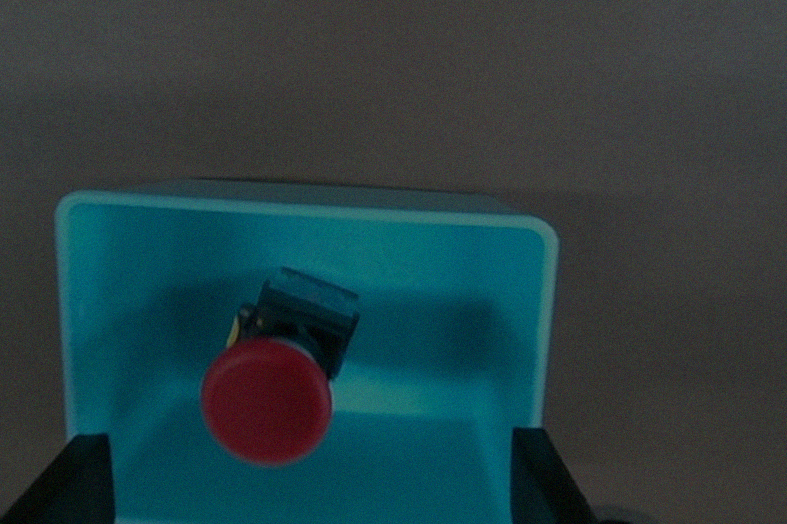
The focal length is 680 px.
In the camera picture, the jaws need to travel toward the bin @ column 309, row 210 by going up.
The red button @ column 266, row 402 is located 3.6 centimetres from the end effector's fingertips.
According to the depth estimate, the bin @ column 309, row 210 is 20.2 centimetres from the camera.
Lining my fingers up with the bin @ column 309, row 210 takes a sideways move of 0.4 centimetres to the left.
